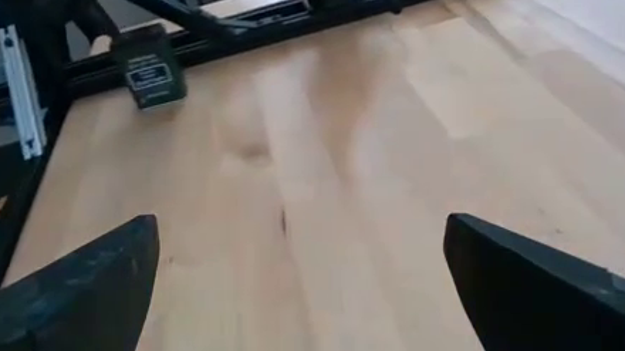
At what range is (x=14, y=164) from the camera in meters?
0.457

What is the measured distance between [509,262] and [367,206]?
0.826 ft

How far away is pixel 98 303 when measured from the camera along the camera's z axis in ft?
0.241

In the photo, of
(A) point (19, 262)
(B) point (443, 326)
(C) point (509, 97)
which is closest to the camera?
(B) point (443, 326)

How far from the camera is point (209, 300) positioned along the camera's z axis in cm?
30.4

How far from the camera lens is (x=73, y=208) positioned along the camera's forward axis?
1.293ft

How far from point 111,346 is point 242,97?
1.376 ft

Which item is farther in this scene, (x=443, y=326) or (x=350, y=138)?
(x=350, y=138)

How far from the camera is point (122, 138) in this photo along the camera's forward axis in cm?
46.3

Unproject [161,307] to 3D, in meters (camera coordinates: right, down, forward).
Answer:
(-0.102, 0.089, 0.305)

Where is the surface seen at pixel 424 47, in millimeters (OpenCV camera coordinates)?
(113, -132, 487)

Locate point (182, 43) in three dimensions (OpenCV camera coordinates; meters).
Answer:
(-0.164, -0.167, 0.564)

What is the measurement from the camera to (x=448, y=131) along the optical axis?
0.387 m

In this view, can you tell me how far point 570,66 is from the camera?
1.385ft

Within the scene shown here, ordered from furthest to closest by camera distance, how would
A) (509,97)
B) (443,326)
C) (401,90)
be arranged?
(401,90)
(509,97)
(443,326)

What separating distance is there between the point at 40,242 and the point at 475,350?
33.6 centimetres

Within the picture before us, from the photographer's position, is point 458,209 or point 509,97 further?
point 509,97

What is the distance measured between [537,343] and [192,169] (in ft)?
1.165

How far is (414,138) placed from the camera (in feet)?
1.273

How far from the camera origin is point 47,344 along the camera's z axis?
0.195ft

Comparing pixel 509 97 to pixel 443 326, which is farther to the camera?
pixel 509 97

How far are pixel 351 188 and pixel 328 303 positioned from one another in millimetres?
99

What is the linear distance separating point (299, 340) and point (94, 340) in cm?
21.6
